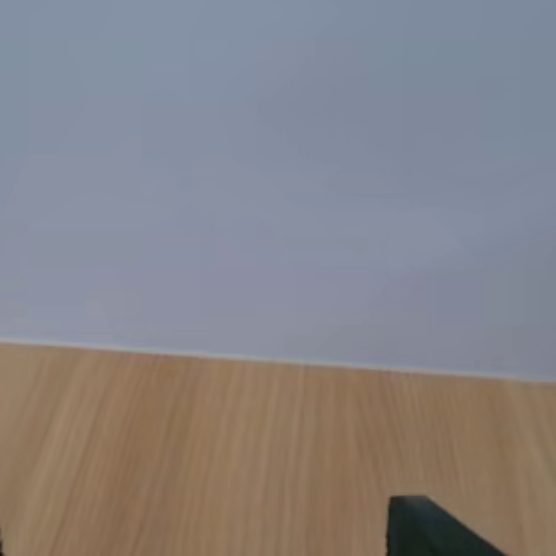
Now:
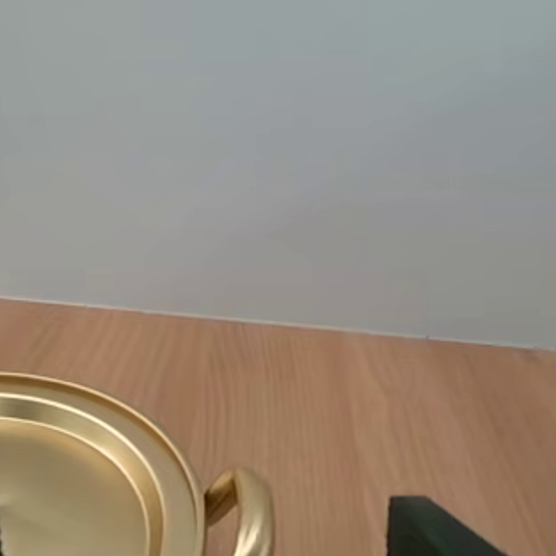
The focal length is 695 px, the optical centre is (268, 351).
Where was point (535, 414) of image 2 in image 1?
out of view
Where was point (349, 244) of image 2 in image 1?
[518, 296]
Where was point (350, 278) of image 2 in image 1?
[516, 327]
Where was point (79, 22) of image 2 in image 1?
[190, 87]
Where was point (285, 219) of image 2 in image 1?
[443, 275]
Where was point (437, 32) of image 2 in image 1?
out of view
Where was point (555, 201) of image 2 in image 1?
out of view
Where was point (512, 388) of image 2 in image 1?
out of view
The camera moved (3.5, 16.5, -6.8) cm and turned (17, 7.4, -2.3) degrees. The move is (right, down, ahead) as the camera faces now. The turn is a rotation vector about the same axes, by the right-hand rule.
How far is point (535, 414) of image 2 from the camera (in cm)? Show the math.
Same point in image 1: out of view, so can't triangulate
Depth by eye: about 42.9 cm
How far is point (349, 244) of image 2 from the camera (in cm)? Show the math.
Same point in image 1: (518, 296)
Lens distortion: small
Corrected for the turn = (518, 296) rotated by (-17, -7.4, 2.3) degrees = (422, 511)
Disparity in y = 511 - 244 = 267 px
Pixels from centre = 511 - 351 = 160 px
Depth = (focal length * move down - pixels from centre * move ahead) / disparity = (695 * 16.5 - 160 * (-6.8)) / 267 = (11467.5 - (-1088)) / 267 = 12555.5 / 267 = 47.0 cm
